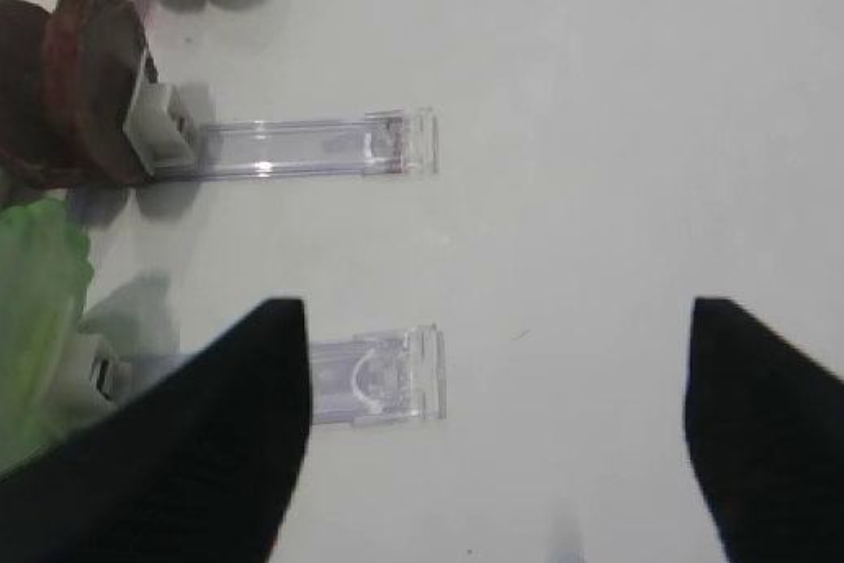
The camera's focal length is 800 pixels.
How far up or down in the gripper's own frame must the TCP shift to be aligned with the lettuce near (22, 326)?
0.079 m down
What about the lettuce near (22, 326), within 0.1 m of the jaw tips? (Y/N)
N
